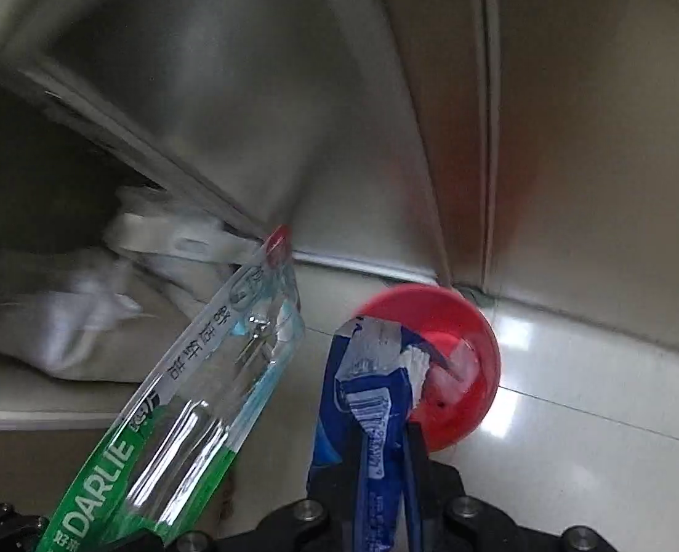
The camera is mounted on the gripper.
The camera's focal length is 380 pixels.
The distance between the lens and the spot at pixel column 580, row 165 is 18.8 cm.
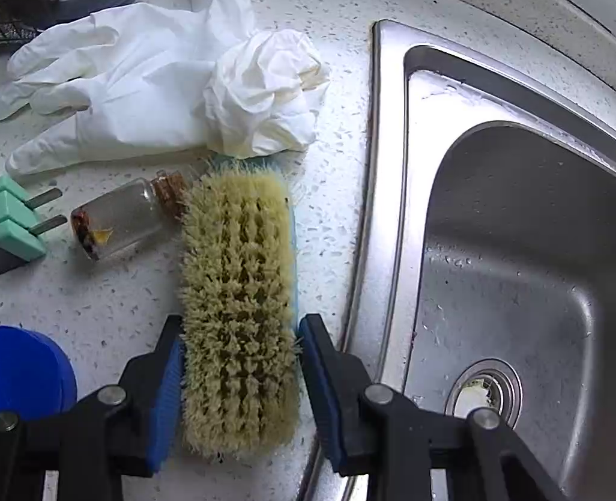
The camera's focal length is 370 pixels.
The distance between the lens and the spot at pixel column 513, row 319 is 33.7 cm.
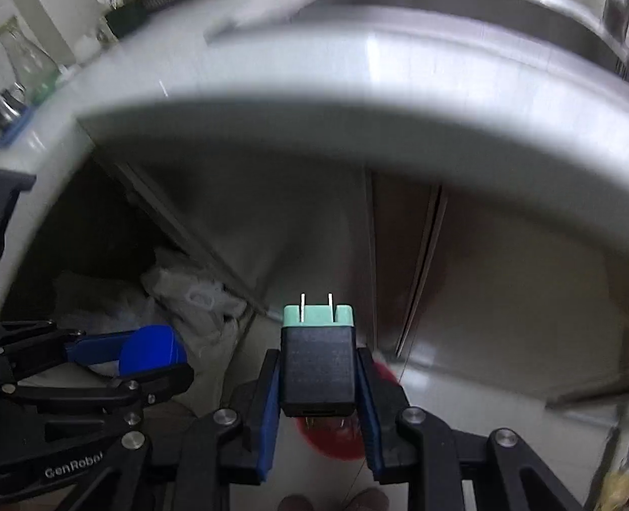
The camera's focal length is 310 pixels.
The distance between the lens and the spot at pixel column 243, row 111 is 16.1 cm.
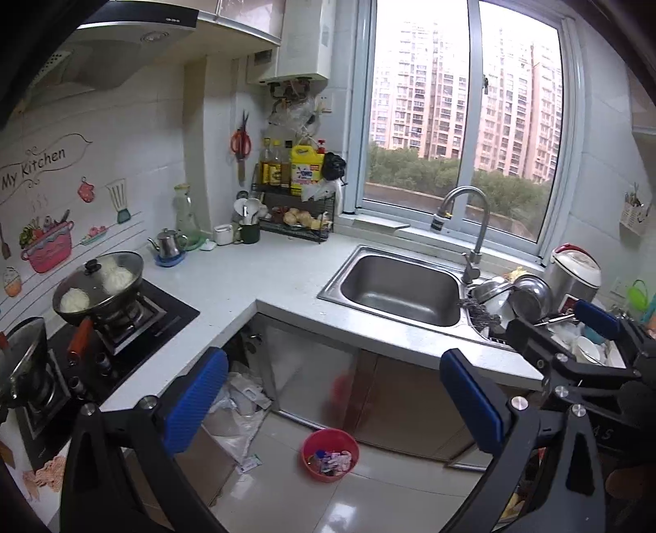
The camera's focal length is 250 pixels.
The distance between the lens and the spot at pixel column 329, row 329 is 60.2 cm.
